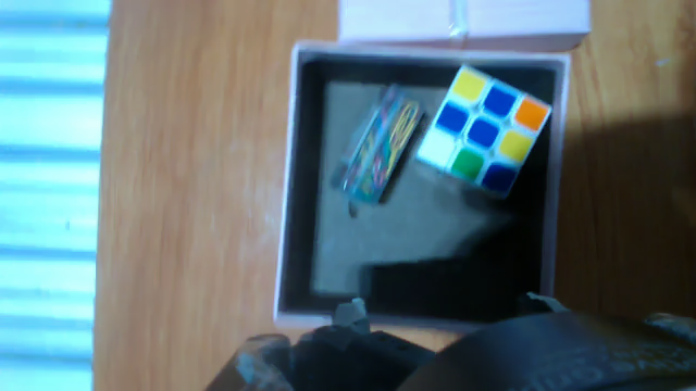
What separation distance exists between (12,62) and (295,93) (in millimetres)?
235

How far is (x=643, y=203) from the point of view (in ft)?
1.06

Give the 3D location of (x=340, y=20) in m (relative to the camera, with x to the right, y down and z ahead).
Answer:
(-0.009, -0.111, 0.305)

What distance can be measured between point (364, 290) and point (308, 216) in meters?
0.07

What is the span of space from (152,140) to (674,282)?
36.2 cm

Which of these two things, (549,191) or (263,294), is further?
(263,294)

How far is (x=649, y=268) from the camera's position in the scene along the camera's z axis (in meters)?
0.32

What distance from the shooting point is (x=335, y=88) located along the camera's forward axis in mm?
333

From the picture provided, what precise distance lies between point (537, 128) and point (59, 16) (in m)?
0.33

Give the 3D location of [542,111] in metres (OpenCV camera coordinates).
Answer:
(0.103, -0.048, 0.271)

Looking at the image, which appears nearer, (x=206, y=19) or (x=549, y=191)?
(x=549, y=191)

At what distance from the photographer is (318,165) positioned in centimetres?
33.0

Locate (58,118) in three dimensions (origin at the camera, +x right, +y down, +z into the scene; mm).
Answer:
(-210, -57, 350)

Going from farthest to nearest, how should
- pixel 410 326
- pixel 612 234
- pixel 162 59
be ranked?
pixel 162 59
pixel 612 234
pixel 410 326

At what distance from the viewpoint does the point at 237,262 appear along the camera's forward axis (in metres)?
0.34

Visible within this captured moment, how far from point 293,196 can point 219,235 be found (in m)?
0.10

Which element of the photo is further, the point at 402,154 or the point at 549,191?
the point at 402,154

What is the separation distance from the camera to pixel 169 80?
1.130 feet

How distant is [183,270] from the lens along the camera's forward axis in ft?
1.12

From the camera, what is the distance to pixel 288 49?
339 millimetres

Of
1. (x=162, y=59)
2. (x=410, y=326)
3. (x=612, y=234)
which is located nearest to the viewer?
(x=410, y=326)

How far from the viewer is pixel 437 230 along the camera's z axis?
32.8 cm

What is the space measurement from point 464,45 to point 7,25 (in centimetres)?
32.5
